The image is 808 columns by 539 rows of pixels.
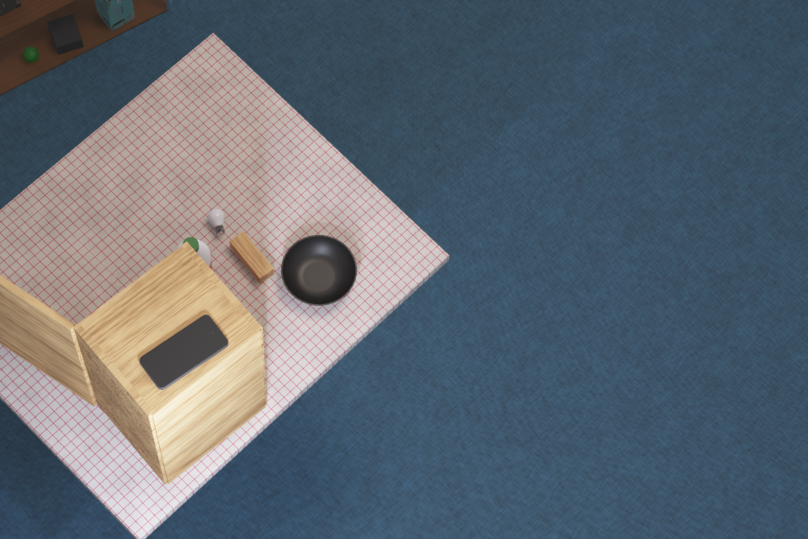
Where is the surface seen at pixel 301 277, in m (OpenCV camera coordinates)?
(-0.200, 0.016, 3.972)

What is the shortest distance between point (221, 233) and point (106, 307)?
1.776 ft

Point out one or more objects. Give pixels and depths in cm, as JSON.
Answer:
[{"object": "bulb", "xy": [217, 221], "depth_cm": 398.1}, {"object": "phone", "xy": [183, 352], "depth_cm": 344.9}]

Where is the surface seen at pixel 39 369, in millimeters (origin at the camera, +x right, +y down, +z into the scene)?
(-693, 190, 3871)

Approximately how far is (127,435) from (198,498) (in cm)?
95.5

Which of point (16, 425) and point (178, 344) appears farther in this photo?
point (16, 425)

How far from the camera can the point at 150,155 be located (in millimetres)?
4058

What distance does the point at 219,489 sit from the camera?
4.74 metres

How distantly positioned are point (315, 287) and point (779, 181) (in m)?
1.60

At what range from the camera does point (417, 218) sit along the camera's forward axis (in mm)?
5011

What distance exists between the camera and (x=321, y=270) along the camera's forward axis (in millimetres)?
3979

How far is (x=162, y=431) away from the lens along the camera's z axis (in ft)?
11.57

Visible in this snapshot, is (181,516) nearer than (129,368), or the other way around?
(129,368)

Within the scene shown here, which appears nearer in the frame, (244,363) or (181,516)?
(244,363)

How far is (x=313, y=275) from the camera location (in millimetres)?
3974

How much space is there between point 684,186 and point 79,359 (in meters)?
1.98

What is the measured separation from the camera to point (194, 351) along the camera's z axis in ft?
11.32

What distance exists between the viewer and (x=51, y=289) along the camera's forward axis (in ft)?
12.94
